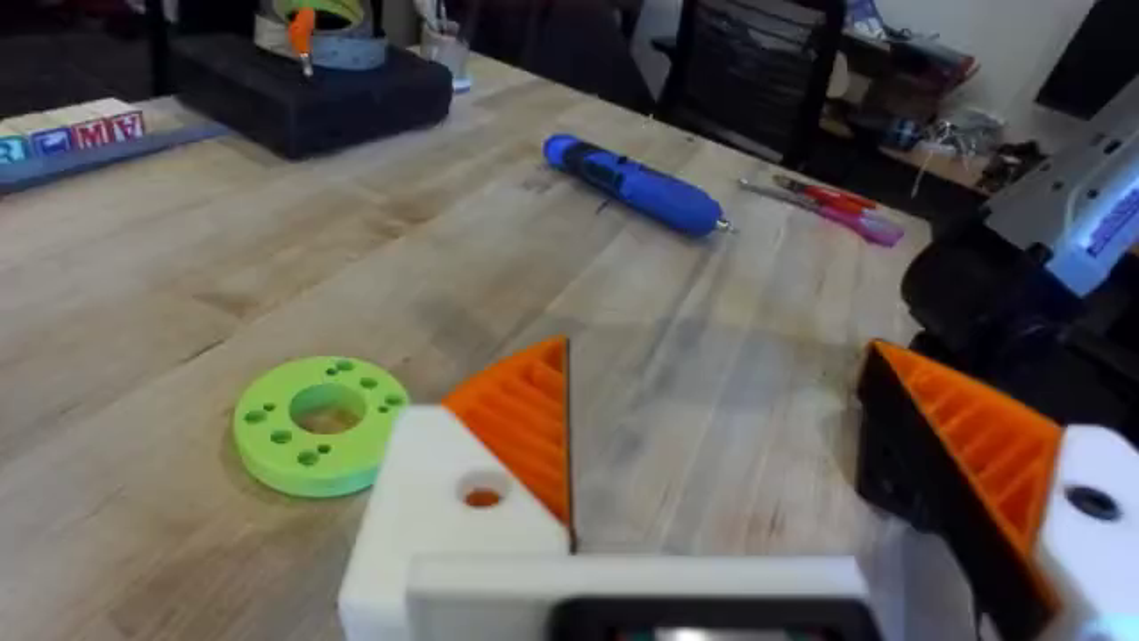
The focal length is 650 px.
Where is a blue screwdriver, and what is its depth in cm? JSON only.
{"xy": [634, 184], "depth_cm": 65.9}
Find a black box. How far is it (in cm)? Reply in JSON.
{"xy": [314, 89], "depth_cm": 58.1}
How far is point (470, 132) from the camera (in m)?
0.75
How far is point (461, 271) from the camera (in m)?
0.51
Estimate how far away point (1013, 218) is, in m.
0.39
